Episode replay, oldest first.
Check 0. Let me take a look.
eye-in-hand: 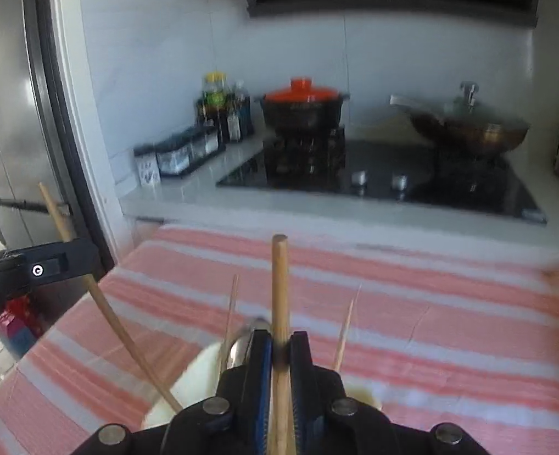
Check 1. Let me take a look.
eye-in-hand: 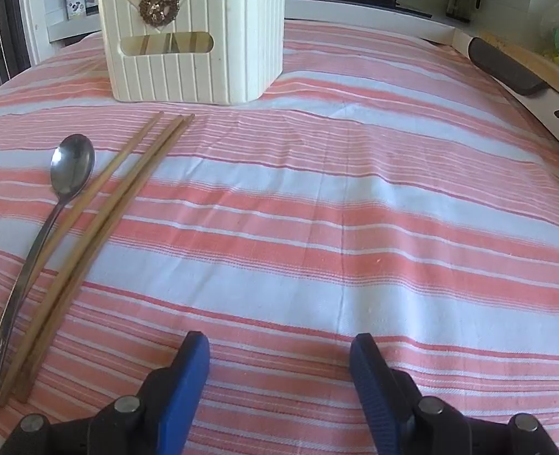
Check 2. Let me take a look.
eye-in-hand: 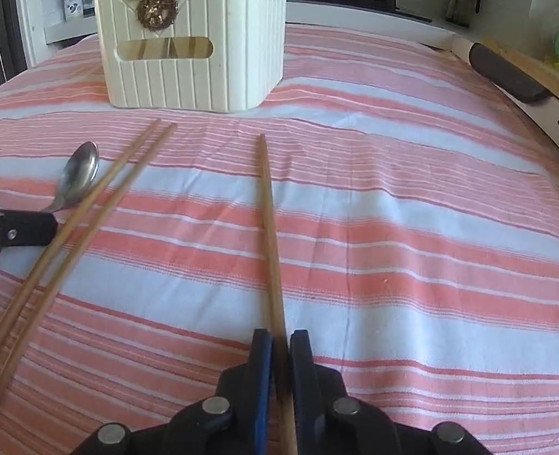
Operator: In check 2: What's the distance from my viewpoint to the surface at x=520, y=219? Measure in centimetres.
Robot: Somewhere near 19.1 cm.
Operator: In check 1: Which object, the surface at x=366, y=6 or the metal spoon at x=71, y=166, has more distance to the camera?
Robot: The surface at x=366, y=6 lies farther out.
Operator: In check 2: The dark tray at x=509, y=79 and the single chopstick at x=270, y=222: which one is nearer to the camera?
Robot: That would be the single chopstick.
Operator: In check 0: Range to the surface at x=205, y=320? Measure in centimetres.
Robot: It's 48.4 cm away.
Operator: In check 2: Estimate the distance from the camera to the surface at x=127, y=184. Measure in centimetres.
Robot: The depth is 19.4 cm.
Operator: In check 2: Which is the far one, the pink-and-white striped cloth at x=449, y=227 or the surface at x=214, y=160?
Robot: The surface at x=214, y=160 is further away.
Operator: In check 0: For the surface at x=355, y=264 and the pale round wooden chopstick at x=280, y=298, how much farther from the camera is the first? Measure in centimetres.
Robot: I'd say 44.2 cm.
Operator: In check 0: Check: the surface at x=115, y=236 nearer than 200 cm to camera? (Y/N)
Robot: Y.
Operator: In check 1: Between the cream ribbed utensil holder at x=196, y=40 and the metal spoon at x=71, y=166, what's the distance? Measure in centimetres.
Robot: roughly 14.4 cm
